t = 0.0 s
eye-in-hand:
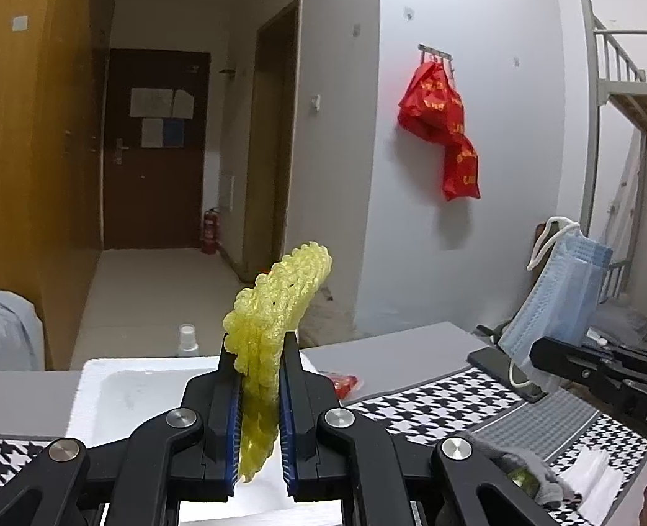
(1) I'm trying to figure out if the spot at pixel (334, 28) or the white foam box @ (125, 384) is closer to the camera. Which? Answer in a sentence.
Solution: The nearer one is the white foam box @ (125, 384).
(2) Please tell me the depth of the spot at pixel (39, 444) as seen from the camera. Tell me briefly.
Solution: Around 30.7 cm.
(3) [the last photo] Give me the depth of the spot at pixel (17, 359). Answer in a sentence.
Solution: The depth is 90.8 cm.
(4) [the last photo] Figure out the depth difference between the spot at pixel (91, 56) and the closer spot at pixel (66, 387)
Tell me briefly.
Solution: 156.5 cm, approximately.
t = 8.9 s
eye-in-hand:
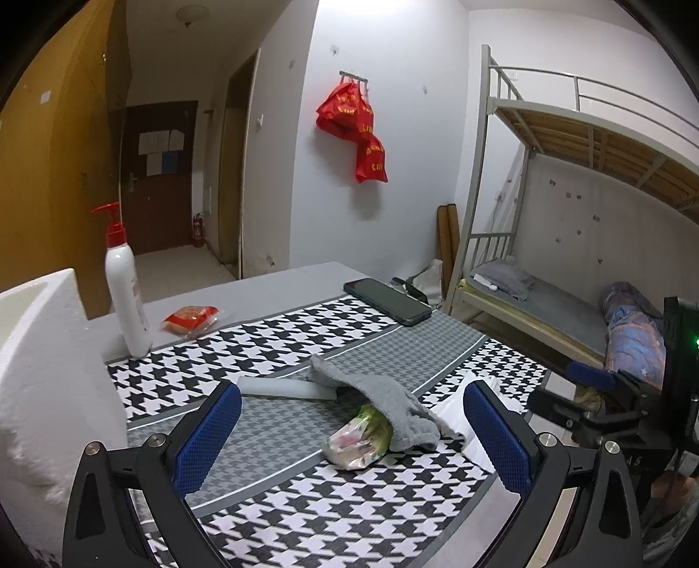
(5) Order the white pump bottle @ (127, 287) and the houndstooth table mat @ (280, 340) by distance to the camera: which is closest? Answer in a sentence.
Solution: That would be the white pump bottle.
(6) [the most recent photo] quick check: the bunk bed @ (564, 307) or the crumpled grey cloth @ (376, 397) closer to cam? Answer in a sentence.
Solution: Pretty sure it's the crumpled grey cloth.
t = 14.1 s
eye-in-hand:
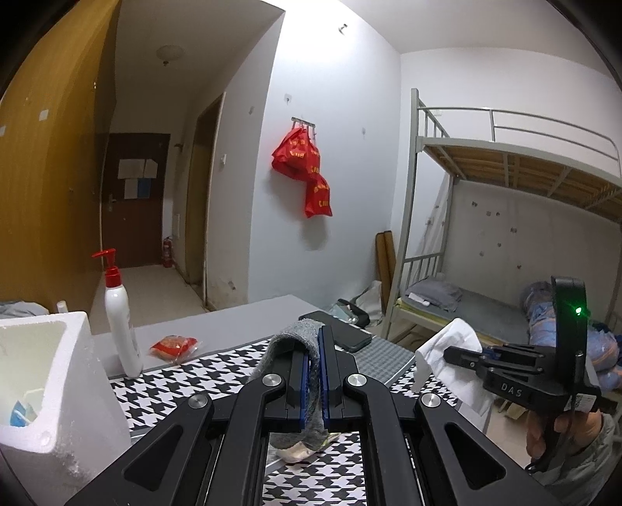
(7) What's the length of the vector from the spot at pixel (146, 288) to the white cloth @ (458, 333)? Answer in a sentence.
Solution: It's about 298.9 cm.
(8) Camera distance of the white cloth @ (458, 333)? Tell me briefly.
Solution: Depth: 22.0 cm.
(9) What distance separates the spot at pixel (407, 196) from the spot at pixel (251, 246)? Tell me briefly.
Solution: Roughly 97.4 cm.
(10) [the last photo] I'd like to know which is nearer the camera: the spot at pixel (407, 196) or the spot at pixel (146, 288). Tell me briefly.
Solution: Looks like the spot at pixel (407, 196).
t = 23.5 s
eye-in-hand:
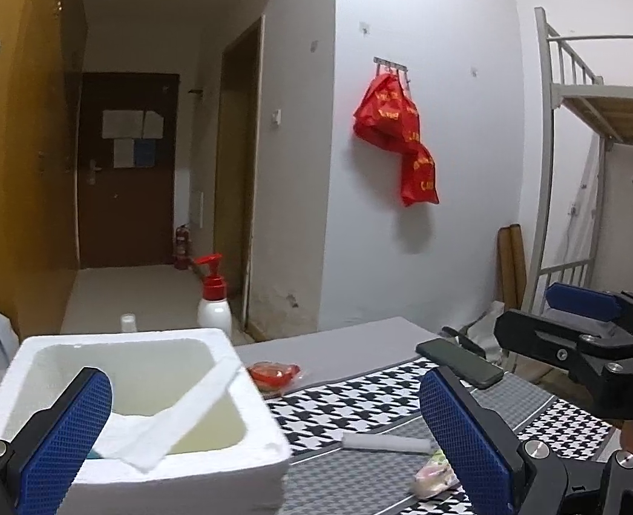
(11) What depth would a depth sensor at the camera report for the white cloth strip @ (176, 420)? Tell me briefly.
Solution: Looks like 18.1 cm.
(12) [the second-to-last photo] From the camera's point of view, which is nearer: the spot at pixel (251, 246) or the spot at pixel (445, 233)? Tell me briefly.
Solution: Should be the spot at pixel (251, 246).
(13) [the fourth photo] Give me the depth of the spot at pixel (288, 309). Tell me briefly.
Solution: About 188.0 cm from the camera.
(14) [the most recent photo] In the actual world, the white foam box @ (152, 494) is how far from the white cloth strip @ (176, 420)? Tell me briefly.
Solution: approx 4.8 cm
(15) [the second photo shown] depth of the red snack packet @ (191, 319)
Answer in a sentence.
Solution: It's 32.9 cm away.
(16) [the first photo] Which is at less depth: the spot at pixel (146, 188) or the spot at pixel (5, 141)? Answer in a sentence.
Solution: That's the spot at pixel (5, 141).
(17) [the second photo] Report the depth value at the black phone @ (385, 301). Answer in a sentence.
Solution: I'd say 46.7 cm.
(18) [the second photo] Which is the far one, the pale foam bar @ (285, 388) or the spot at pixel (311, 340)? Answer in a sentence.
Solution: It's the spot at pixel (311, 340).
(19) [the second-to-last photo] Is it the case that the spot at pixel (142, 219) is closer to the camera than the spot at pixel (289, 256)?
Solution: no
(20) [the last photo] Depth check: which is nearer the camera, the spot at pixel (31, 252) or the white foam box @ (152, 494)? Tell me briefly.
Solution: The white foam box @ (152, 494).
